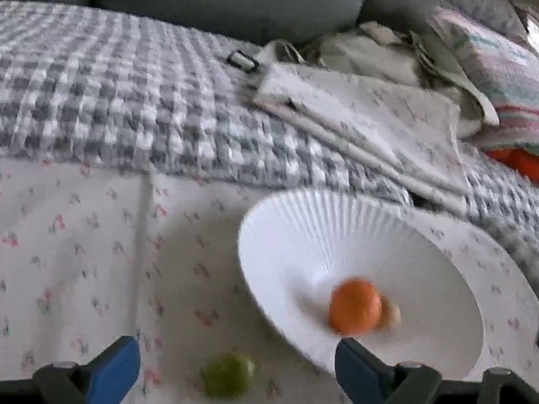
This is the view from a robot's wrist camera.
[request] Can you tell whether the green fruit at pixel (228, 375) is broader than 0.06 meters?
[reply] no
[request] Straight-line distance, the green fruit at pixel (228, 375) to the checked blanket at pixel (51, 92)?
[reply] 32.8 centimeters
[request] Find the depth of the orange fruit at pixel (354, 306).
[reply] 28.1 centimeters
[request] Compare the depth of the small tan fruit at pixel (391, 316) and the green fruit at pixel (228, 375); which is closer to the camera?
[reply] the green fruit
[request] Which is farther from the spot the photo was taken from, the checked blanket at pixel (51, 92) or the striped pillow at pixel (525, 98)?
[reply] the striped pillow
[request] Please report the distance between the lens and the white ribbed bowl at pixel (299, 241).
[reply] 34.4 centimeters
